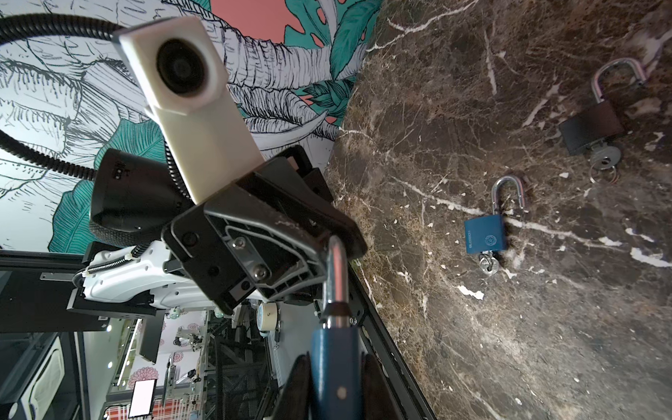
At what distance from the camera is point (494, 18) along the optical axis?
0.312 m

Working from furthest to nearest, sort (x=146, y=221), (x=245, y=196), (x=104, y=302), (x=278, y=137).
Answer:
1. (x=278, y=137)
2. (x=104, y=302)
3. (x=146, y=221)
4. (x=245, y=196)

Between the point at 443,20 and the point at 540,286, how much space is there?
0.358m

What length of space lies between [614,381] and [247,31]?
69.5 centimetres

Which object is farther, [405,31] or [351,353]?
[405,31]

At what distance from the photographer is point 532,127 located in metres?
0.255

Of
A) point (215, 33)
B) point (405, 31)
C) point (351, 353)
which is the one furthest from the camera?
point (215, 33)

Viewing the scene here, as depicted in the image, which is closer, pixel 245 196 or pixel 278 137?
pixel 245 196

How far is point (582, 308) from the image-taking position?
199 millimetres

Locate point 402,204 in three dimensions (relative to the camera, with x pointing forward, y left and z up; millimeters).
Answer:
(396, -103, 6)

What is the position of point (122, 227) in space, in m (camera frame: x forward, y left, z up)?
(0.181, 0.156, -0.012)

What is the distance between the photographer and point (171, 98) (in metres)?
0.115

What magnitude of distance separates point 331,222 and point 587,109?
25.7cm

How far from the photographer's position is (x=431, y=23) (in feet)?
1.334

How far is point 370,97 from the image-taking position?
52.9cm

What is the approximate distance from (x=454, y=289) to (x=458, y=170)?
13.6 centimetres

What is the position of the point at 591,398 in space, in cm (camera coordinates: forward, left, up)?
(18.5, -19.1, -13.2)

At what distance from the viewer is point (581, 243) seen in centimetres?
20.7

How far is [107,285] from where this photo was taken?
321 mm

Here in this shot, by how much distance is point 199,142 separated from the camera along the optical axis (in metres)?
0.139

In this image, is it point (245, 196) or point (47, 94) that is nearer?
point (245, 196)

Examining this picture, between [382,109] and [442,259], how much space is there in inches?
11.42

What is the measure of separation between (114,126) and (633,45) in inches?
30.07
